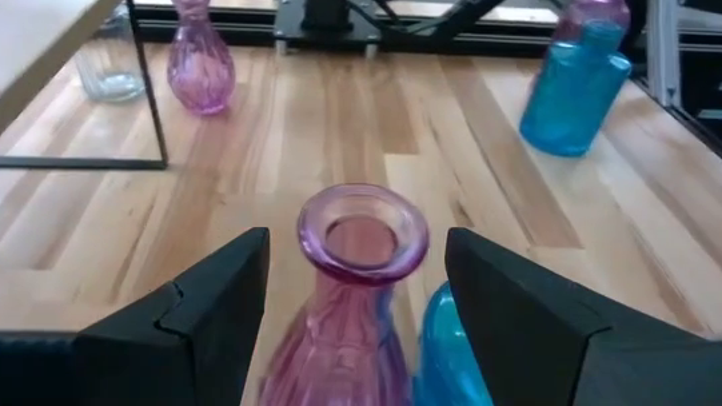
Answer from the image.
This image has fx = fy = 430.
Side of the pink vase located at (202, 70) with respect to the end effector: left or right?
Left!
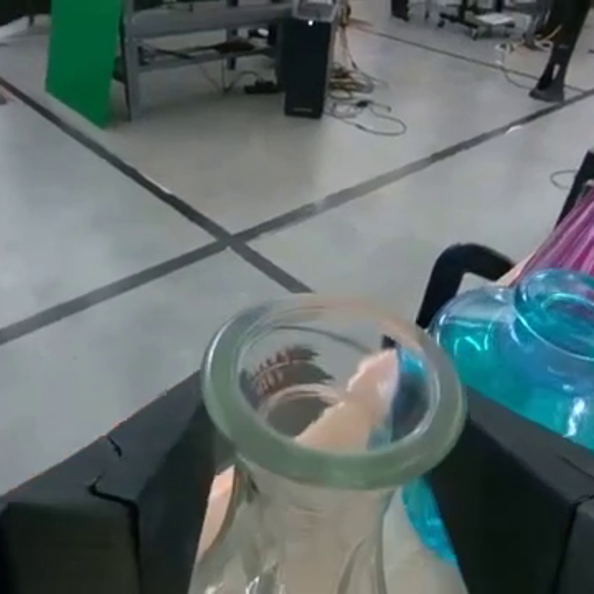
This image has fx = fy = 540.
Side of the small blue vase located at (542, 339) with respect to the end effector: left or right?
Right!
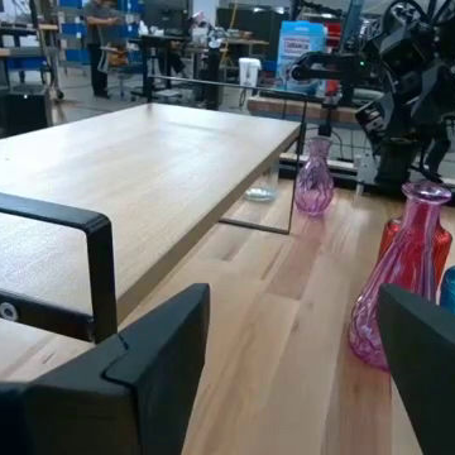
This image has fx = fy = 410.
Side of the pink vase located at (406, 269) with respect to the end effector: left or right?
Right!
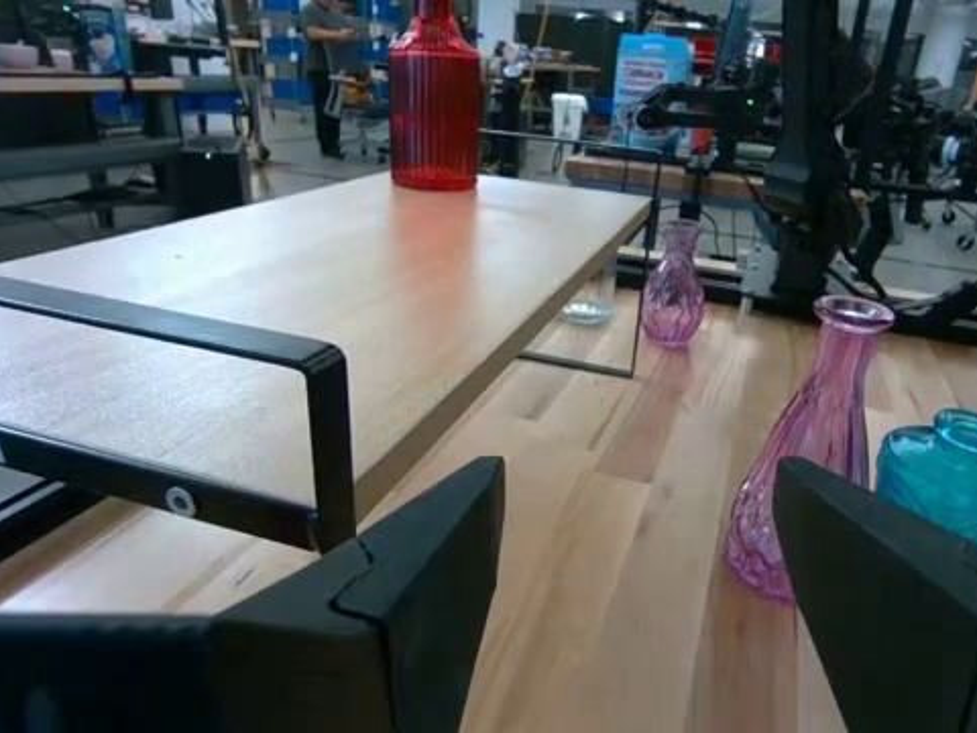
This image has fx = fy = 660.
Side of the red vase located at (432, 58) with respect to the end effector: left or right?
Left!
